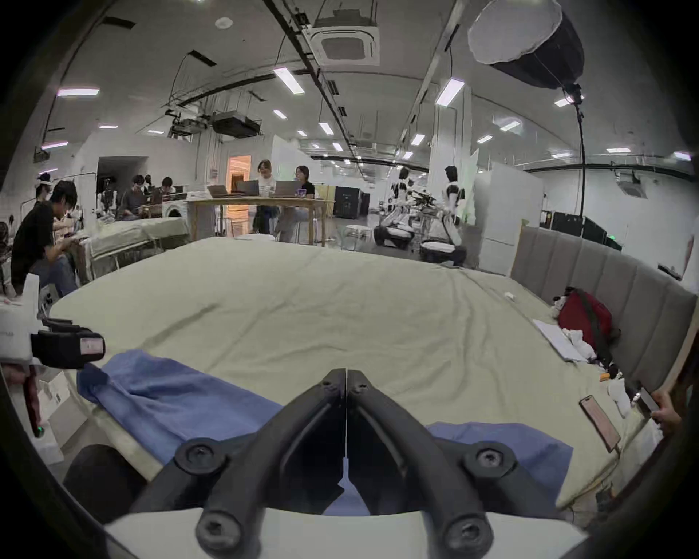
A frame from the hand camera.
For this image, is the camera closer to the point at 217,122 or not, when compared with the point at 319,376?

No

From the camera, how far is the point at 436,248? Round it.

284 centimeters

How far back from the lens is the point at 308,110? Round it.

627 centimeters

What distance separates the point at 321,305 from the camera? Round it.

53 centimeters

